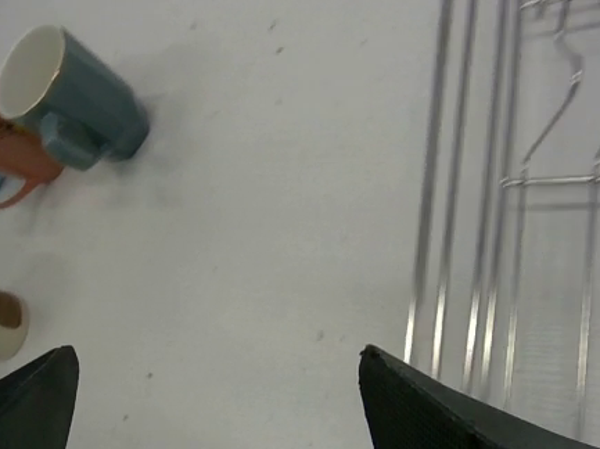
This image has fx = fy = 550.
(1) To drag the rack at (531, 316) across to the grey-teal mug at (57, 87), does it go up or down in the image?
Solution: up
(2) The rack at (531, 316) stays put; if you carried the grey-teal mug there, would you move it right or left across the image?
Solution: right
